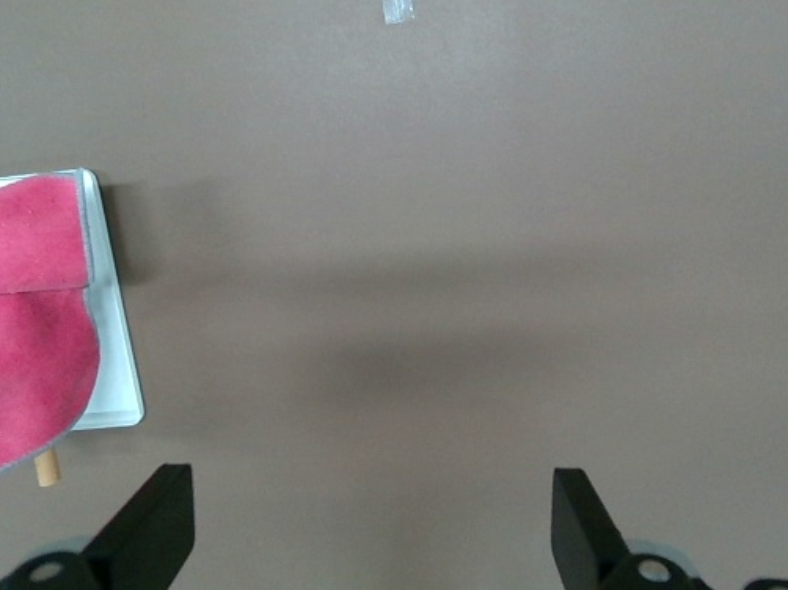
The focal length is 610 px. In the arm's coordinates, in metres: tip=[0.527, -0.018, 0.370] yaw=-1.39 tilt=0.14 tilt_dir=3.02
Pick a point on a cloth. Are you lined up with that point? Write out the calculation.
Cloth: pixel (3, 344)
Where the gripper would land: (420, 225)
Gap right in the picture ≈ -0.301 m
Gap up in the picture ≈ -0.060 m
Picture right, in the arm's axes = (cos(yaw), sin(yaw)) = (cos(-1.39), sin(-1.39)) = (0.180, -0.984)
Picture up, in the arm's axes = (-sin(yaw), cos(yaw)) = (0.984, 0.180)
Move = gap right × picture right + gap up × picture up = -0.301 × (0.180, -0.984) + (-0.060) × (0.984, 0.180) = (-0.113, 0.285) m
New position = tip + move = (0.527, -0.018) + (-0.113, 0.285) = (0.414, 0.267) m
Length of the move = √((-0.113)² + 0.285²) = 0.307 m
Lined up (within 0.02 m)? 0.307 ≥ 0.02, so no
